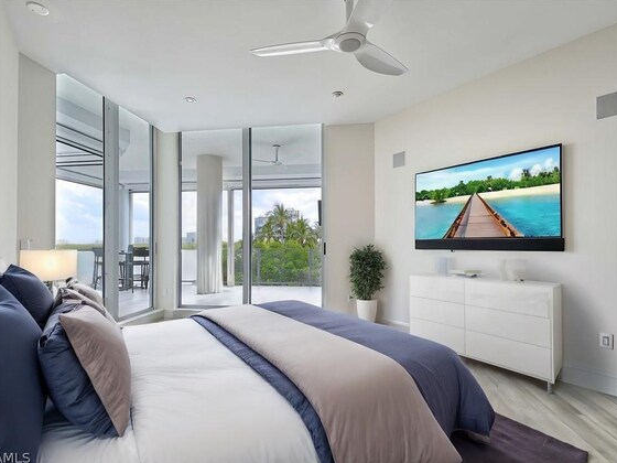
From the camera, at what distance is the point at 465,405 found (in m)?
1.80

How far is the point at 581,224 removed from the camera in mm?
2865

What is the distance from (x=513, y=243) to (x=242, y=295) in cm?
357

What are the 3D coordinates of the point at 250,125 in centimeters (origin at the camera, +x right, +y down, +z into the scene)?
(-82, -149, 487)

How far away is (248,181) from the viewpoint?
5171 millimetres

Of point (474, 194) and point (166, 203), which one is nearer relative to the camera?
point (474, 194)

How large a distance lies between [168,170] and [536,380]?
201 inches

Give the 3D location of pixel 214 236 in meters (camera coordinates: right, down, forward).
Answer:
(-1.43, 0.08, 5.24)

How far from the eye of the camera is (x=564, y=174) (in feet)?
9.72

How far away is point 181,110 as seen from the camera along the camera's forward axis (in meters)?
4.27

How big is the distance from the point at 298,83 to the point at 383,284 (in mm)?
2791

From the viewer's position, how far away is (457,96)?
386cm

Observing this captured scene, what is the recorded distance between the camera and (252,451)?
112 centimetres

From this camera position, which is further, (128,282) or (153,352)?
(128,282)

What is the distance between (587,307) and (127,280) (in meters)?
5.00

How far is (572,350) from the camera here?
288 centimetres

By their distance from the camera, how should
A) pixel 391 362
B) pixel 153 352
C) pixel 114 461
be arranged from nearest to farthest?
pixel 114 461
pixel 391 362
pixel 153 352

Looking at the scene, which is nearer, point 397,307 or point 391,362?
point 391,362

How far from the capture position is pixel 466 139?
3.80m

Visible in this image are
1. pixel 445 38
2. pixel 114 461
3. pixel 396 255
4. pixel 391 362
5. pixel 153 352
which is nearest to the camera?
pixel 114 461

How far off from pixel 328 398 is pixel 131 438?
2.23 ft

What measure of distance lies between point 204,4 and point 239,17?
256 mm

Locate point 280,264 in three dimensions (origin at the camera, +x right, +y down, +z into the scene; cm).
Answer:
(-42, 49, 519)
